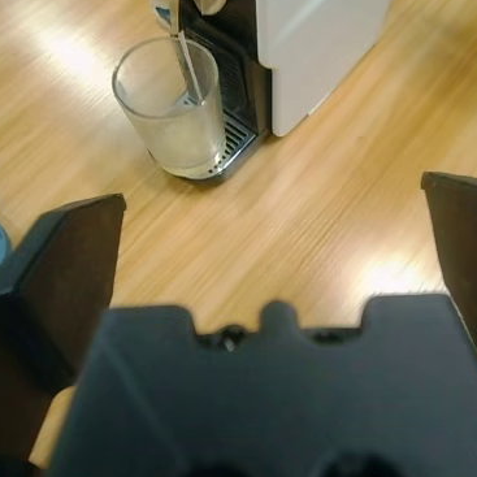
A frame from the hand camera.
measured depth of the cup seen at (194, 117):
26.4cm
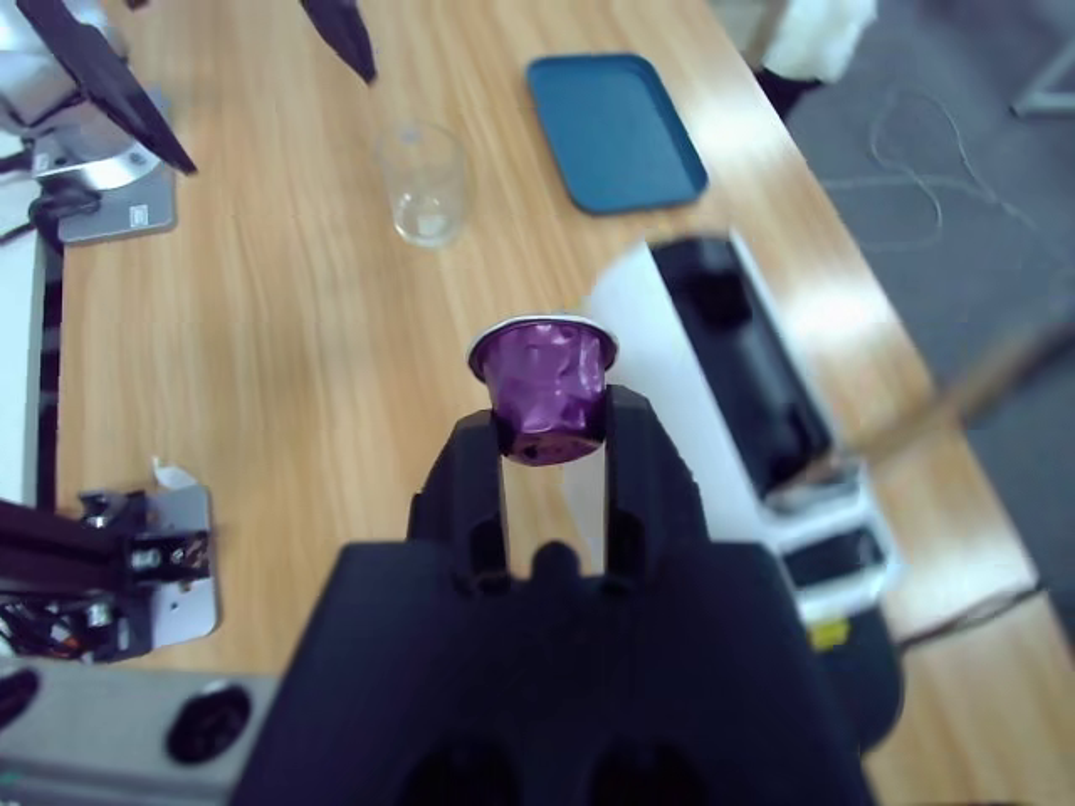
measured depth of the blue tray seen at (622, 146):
57.9cm
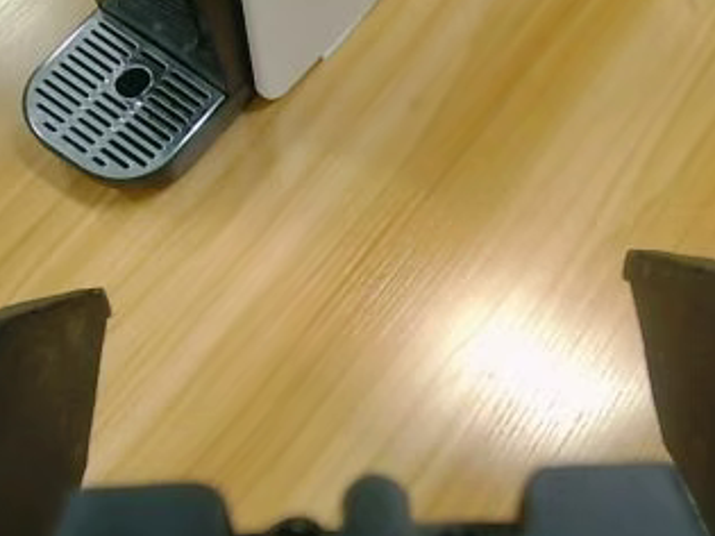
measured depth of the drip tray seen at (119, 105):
33.8cm
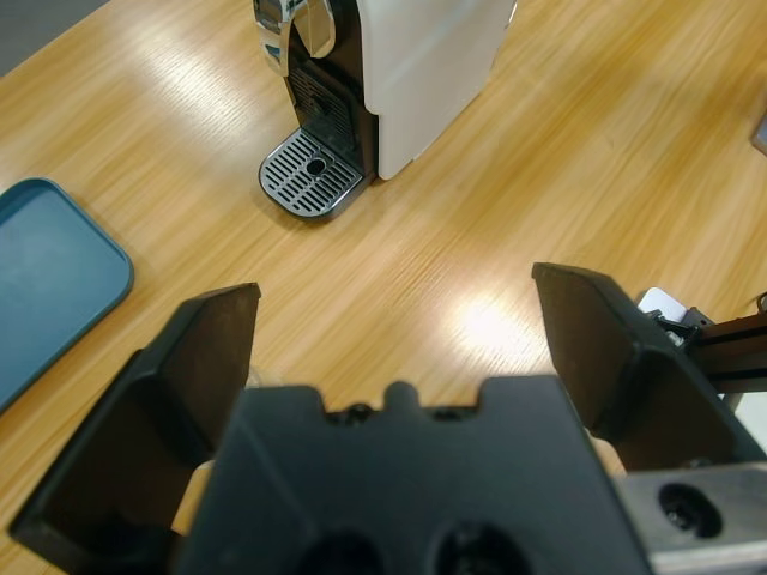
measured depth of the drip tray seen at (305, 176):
34.2cm
